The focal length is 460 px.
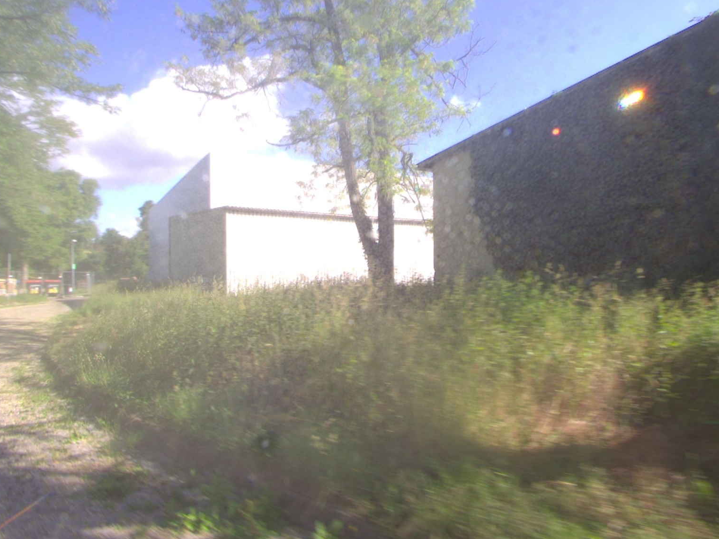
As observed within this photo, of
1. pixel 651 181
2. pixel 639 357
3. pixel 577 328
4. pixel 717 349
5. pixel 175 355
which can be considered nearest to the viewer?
pixel 717 349

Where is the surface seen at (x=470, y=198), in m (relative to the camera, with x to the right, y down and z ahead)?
(2.92, -1.78, 12.47)

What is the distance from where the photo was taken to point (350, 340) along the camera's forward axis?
3.85 meters

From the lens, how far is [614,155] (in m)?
9.21

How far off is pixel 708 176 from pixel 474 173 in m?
5.38

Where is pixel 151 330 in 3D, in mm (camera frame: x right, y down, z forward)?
(-3193, 892, 6950)

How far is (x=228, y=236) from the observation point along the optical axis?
20400 millimetres

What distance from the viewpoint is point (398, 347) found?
4318 mm

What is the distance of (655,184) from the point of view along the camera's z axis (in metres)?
8.82

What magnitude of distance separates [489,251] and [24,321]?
16.4 m

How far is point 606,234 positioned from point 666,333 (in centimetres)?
493

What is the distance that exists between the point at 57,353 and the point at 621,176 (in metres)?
11.3

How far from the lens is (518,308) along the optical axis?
4862 millimetres

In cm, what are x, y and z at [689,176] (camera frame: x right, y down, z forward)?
(543, -148, 799)

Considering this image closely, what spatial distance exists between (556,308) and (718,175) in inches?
209

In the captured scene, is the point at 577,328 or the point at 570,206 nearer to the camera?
the point at 577,328

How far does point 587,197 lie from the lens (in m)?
9.29

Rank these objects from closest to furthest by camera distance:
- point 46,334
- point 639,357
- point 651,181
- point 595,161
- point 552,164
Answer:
point 639,357 → point 651,181 → point 595,161 → point 552,164 → point 46,334

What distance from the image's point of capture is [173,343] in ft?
19.5

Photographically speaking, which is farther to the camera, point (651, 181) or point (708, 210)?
point (651, 181)

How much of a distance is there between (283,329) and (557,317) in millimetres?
3085

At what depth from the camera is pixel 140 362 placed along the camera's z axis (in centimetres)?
641

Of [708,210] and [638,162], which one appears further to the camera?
[638,162]
